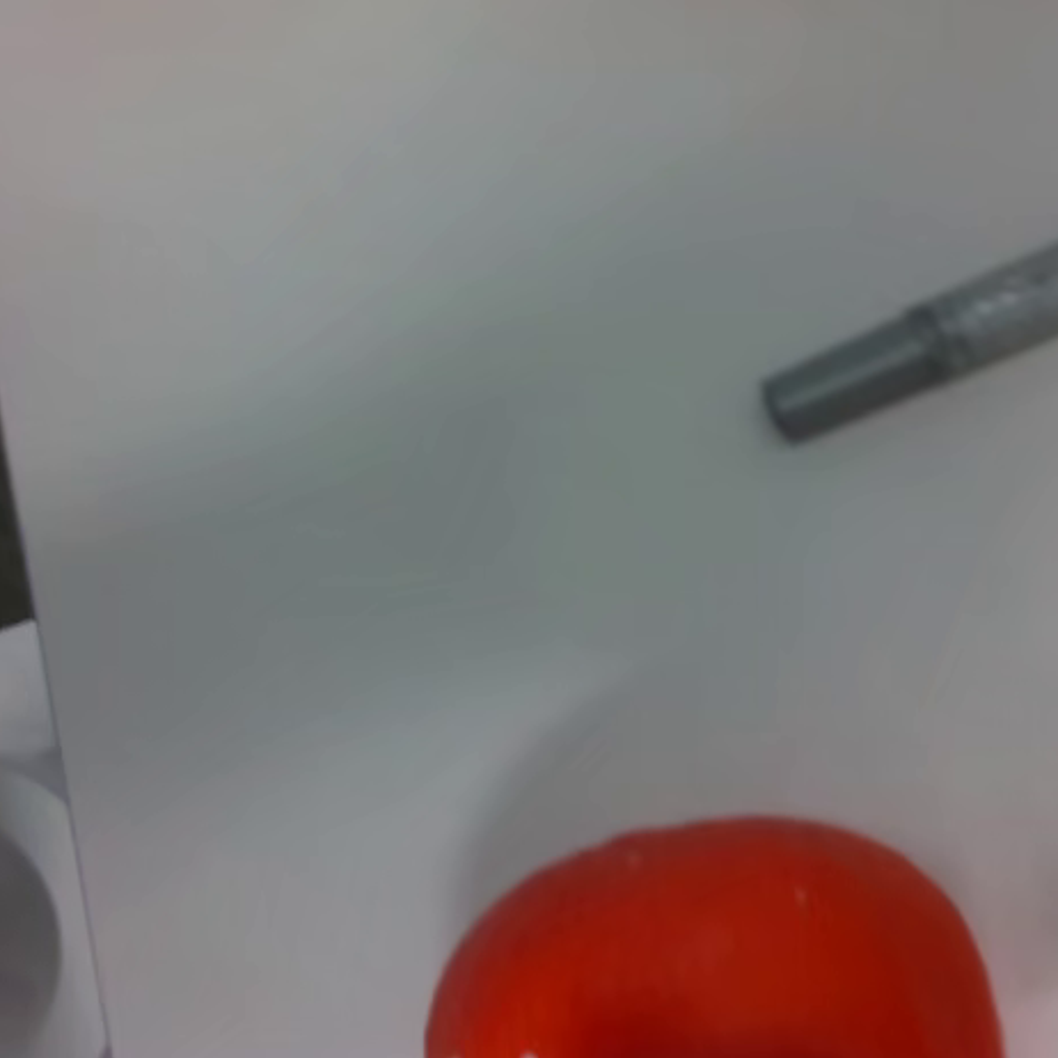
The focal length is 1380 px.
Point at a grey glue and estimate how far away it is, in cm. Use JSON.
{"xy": [1040, 287], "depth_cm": 25.2}
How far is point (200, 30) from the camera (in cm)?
31.6
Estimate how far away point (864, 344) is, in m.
0.256
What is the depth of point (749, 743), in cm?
25.1
